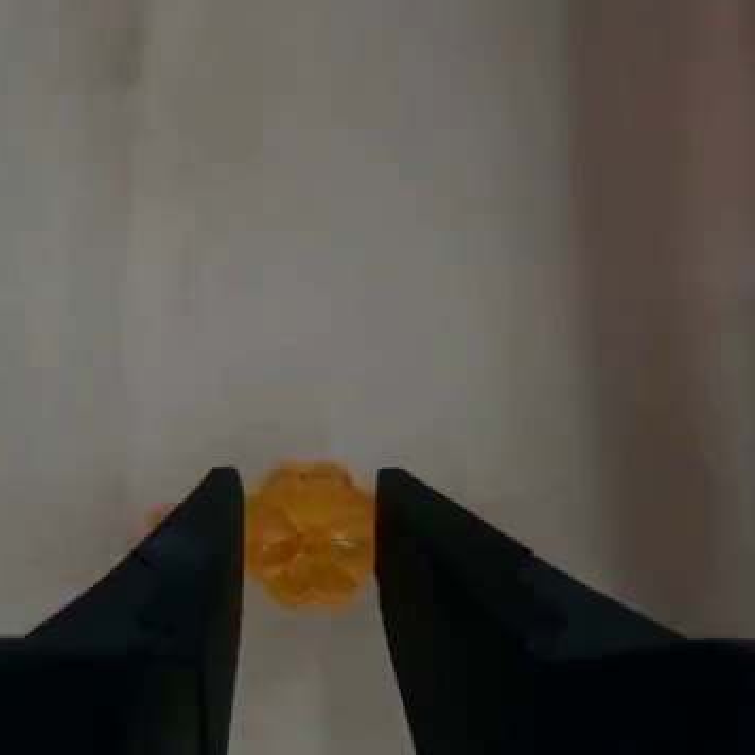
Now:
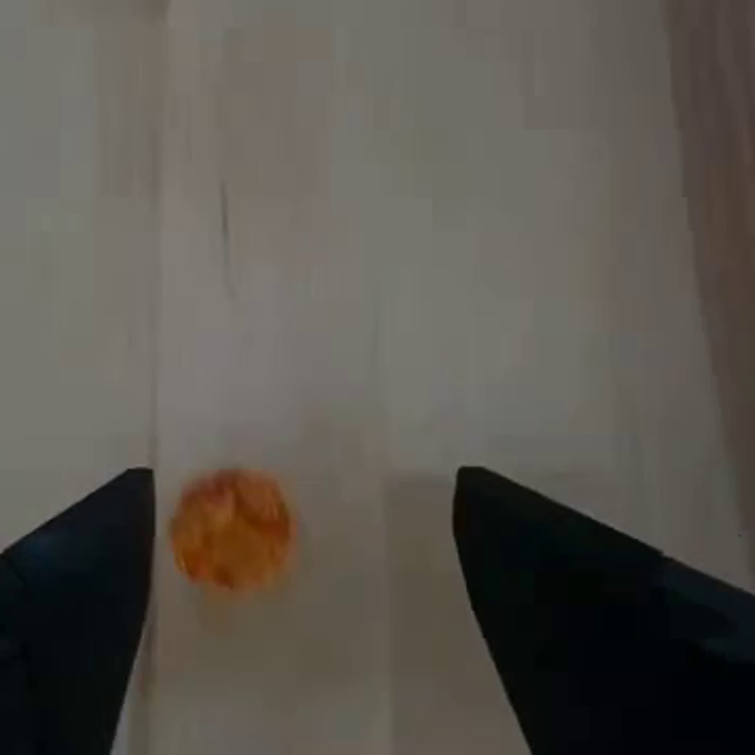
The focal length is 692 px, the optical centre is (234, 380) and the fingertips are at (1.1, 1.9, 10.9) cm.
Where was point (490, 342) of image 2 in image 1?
[419, 351]
